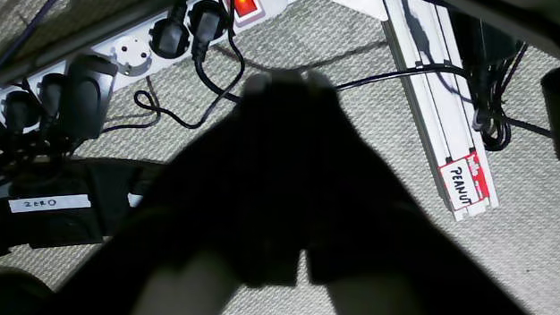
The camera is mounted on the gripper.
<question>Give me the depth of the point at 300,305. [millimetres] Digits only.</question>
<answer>798</answer>
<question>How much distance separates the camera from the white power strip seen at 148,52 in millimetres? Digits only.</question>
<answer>482</answer>
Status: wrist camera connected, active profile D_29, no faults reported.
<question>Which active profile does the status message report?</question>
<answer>D_29</answer>
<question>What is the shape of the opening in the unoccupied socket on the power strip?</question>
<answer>The opening in the unoccupied socket is round.</answer>
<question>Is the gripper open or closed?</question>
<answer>The gripper's state cannot be determined with confidence, as the dark shape in the foreground is too blurred and poorly lit.</answer>
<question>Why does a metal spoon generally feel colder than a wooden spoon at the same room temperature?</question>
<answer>Metal conducts heat away from the hand more quickly than wood does.</answer>
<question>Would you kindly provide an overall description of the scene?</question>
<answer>The view shows a grey, textured floor with a power strip, several black plugs and dark cables running across it. A pale metal bar with a red and white label lies on the right, and a black item with a white label is on the left. A large, dark, blurred shape fills the lower centre of the view.</answer>
